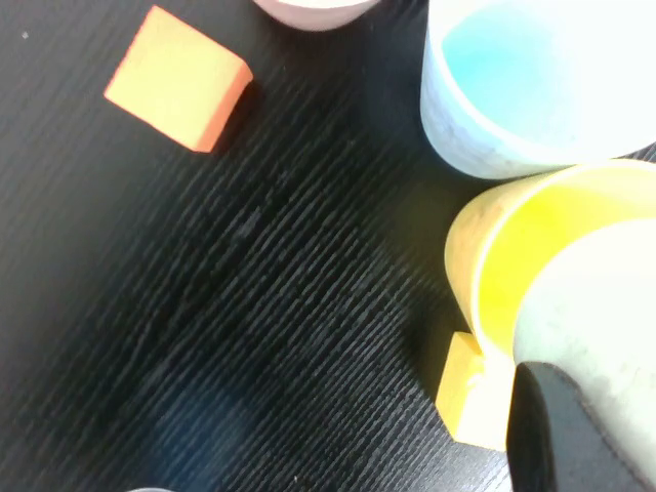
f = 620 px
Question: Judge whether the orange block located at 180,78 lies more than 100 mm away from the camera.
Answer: Yep

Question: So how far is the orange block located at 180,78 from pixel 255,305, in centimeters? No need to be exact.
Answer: roughly 10 cm

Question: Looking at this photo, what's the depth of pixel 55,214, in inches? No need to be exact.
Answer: Looks like 11 in.

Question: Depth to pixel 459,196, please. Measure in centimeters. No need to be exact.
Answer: It's 28 cm away.

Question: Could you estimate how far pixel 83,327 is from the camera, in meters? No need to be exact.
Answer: 0.28 m, roughly.

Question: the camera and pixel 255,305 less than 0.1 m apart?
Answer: Nope

